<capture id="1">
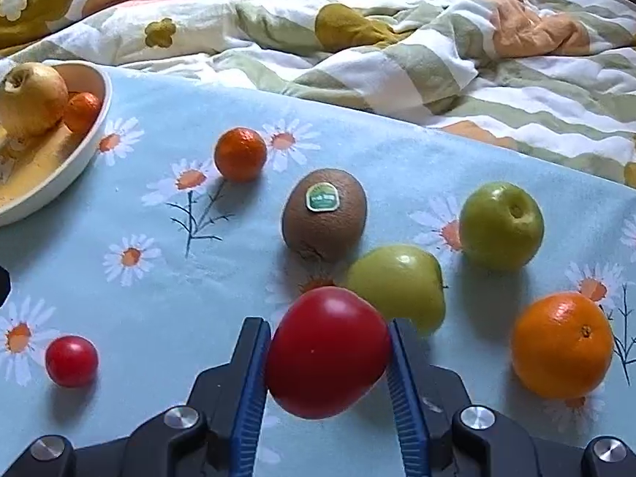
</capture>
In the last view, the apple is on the right.
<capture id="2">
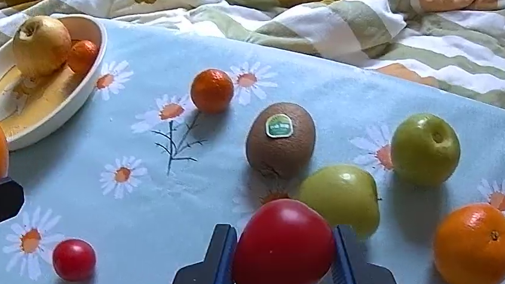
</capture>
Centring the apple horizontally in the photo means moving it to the left.
